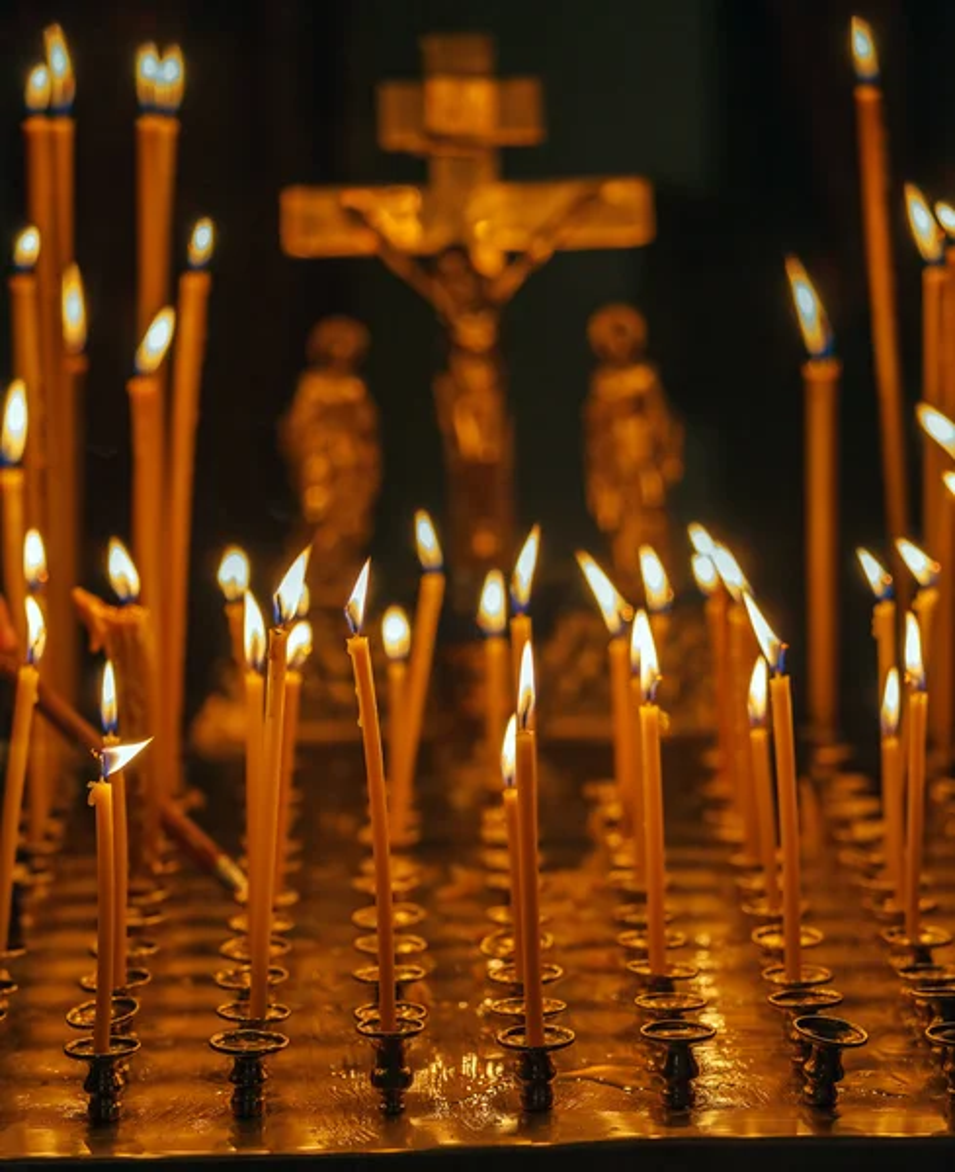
What depth does the camera see the candle flame seen at (809, 309) at? Answer: 1.14m.
Guess how far the burning candle seen at (879, 270) is from the lens. Answer: 1.19m.
i need the depth for the standing figure statue seen at (627, 442) Answer: 1.42m.
